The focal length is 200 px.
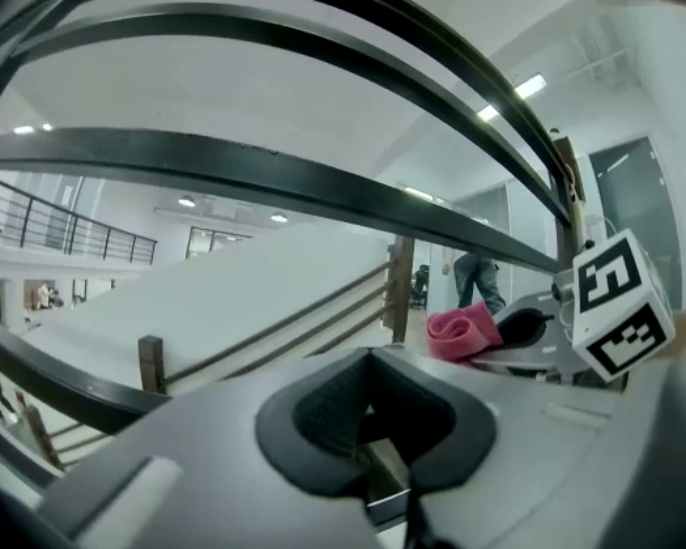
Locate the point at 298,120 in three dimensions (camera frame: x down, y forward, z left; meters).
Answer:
(-2.726, 2.948, 0.876)

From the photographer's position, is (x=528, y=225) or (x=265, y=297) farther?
(x=528, y=225)

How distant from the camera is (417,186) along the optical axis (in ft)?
9.405

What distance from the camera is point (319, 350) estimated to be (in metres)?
1.380

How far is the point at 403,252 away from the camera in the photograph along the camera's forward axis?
153.7cm

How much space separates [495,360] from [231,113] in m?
4.544

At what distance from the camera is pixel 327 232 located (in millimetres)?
1456

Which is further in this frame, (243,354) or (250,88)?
(250,88)

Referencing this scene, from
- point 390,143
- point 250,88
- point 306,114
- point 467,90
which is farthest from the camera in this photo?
point 306,114

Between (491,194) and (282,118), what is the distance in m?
3.771

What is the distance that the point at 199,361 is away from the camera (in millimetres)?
1155

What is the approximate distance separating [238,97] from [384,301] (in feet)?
12.745

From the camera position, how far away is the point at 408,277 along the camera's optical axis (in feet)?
5.076

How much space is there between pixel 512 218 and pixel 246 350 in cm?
320.0

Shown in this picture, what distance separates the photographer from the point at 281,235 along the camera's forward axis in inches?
53.39

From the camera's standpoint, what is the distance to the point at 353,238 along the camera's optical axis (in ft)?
4.973

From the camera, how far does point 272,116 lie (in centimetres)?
287.0

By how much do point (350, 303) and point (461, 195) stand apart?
2832mm

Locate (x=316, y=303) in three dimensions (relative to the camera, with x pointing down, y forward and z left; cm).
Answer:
(20.5, 138.1, 18.3)

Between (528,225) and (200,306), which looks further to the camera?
(528,225)

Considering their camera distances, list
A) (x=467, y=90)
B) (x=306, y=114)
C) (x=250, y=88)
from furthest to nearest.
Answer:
(x=306, y=114) > (x=250, y=88) > (x=467, y=90)

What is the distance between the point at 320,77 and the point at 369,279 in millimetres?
2915

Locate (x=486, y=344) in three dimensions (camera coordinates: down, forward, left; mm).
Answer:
(75, 165, -143)
